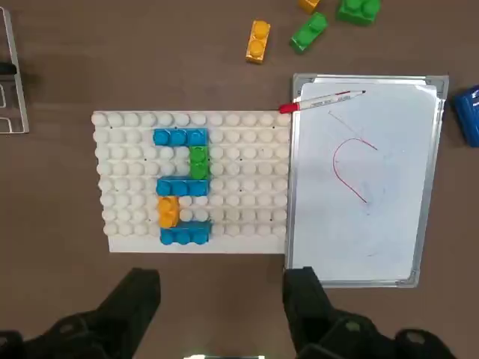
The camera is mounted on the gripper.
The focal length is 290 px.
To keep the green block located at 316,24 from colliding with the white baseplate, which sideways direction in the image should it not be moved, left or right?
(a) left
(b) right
(a) left
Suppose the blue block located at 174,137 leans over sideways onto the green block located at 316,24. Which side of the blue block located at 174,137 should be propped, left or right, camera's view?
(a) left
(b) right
(b) right
